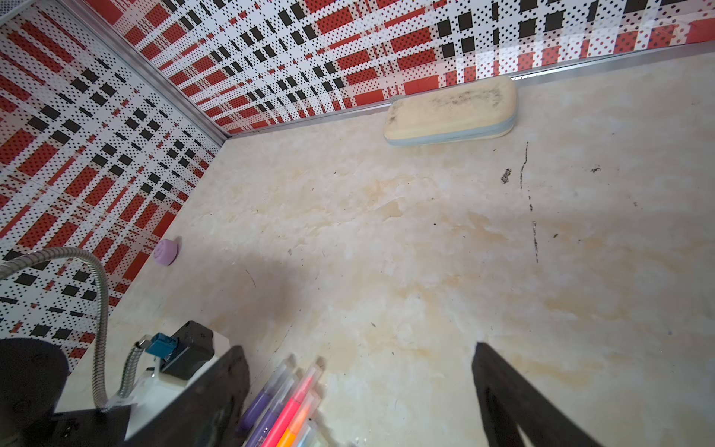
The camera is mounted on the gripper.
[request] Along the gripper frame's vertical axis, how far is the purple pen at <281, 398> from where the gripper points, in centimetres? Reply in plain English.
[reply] In the gripper's own frame, the vertical correction needed to align with the purple pen at <281, 398> is 20.6 cm down.
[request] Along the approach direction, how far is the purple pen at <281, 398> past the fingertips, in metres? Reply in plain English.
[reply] Depth-wise, along the approach, the purple pen at <281, 398> lies in front of the fingers by 0.105 m.
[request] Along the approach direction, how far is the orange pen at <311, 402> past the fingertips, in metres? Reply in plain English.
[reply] Depth-wise, along the approach, the orange pen at <311, 402> lies in front of the fingers by 0.093 m.
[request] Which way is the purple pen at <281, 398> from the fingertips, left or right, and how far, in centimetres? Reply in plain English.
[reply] Taken left-right from the claw, the purple pen at <281, 398> is located 9.0 cm to the left.
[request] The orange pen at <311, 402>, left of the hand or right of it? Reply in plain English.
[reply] Horizontally, the orange pen at <311, 402> is offset from the gripper to the left.
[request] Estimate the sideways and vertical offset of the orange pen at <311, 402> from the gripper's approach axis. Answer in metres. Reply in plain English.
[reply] To line the gripper up with the orange pen at <311, 402> in its own frame, it should move 0.053 m to the left and 0.191 m down.
